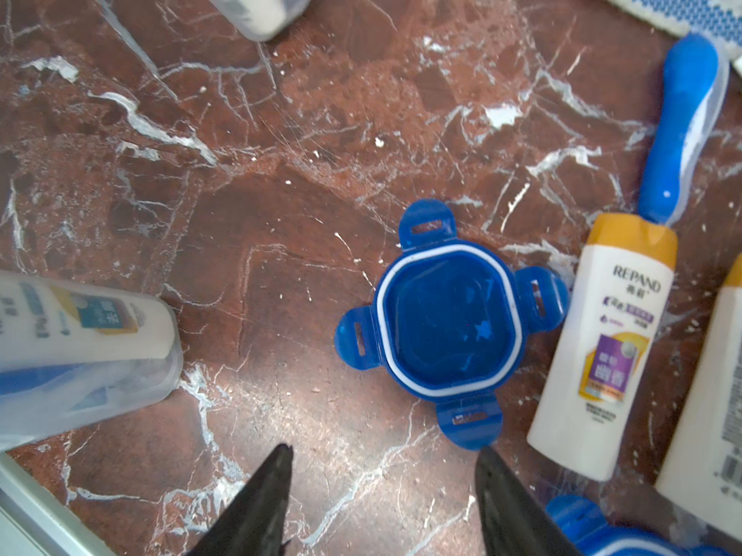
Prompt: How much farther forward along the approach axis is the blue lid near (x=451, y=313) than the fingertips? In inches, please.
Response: approx. 3.6 inches

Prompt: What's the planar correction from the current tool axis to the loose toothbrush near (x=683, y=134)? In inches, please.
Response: 6.3 inches to the right and 3.1 inches up

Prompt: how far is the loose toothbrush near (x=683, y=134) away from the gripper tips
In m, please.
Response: approx. 0.214 meters

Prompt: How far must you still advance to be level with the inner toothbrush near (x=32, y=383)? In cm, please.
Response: approx. 2.9 centimeters

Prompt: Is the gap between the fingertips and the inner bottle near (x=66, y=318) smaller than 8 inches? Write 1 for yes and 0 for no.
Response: 1

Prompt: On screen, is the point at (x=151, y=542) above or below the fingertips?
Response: below

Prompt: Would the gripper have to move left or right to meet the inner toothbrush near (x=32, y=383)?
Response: left

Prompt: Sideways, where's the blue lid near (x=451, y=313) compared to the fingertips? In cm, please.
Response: 4.0 centimeters to the right

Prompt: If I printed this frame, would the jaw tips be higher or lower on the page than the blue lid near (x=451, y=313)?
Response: lower

